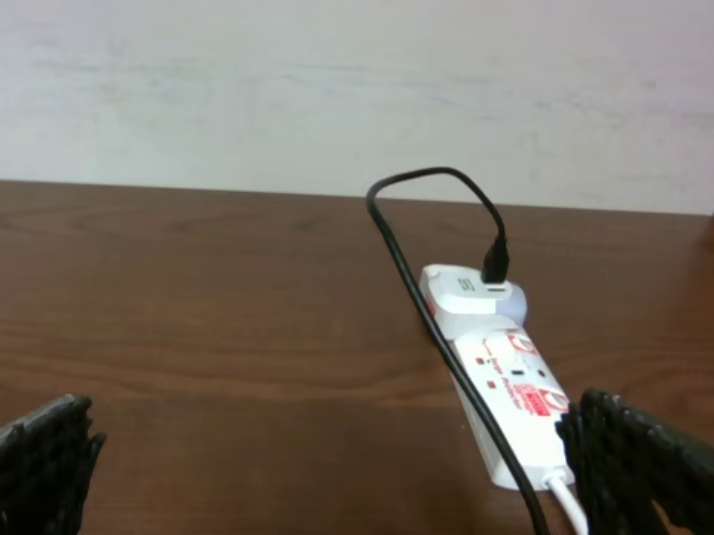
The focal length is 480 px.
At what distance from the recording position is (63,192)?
0.574 meters

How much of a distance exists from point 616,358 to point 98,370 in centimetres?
38.8

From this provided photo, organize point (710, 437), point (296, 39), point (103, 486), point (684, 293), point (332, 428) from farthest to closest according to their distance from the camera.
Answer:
point (296, 39) > point (684, 293) > point (710, 437) > point (332, 428) > point (103, 486)

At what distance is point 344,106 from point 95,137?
299 mm

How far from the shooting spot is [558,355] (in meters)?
0.388

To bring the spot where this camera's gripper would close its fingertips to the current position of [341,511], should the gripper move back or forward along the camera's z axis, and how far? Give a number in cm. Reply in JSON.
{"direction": "forward", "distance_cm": 16.0}

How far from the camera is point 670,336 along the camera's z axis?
16.70 inches

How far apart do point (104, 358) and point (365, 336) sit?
0.636ft

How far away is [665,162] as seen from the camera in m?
0.641

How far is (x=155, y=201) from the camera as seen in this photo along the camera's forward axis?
572 mm

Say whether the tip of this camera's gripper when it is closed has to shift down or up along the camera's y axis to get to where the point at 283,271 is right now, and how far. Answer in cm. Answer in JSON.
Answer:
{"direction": "up", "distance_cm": 3.1}

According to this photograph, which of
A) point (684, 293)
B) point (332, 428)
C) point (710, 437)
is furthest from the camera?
point (684, 293)

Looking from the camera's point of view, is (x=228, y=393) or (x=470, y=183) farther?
(x=470, y=183)

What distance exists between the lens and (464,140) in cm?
60.2

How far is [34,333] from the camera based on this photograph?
0.350 m

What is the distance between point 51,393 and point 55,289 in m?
0.134

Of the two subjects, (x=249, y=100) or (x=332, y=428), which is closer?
(x=332, y=428)

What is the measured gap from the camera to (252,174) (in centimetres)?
59.7

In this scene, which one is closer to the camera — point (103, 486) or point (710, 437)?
point (103, 486)

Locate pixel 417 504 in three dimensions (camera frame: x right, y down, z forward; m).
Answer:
(0.032, 0.128, 0.263)

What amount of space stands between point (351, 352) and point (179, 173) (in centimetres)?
36.1

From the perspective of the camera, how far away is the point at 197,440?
282 millimetres

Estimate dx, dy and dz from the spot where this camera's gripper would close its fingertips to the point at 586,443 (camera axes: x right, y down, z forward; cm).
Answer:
(5.2, -0.1, 0.1)

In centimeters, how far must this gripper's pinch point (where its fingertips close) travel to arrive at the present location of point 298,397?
23.4

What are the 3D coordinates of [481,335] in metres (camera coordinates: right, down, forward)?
(0.088, 0.048, 0.353)

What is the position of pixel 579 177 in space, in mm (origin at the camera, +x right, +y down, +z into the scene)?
(284, -116, 642)

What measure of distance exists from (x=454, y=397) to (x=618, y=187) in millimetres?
463
